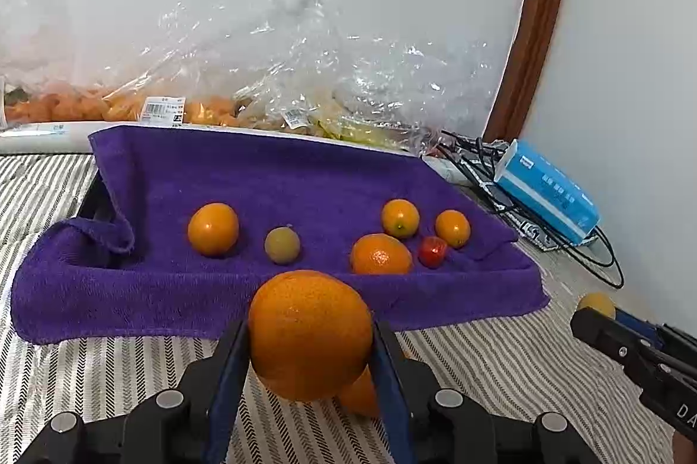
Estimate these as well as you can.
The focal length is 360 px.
**Does the big orange have a width larger than 2 centimetres? Answer yes or no.**
yes

**Find the distance between the big orange and the camera.**
approximately 10.3 centimetres

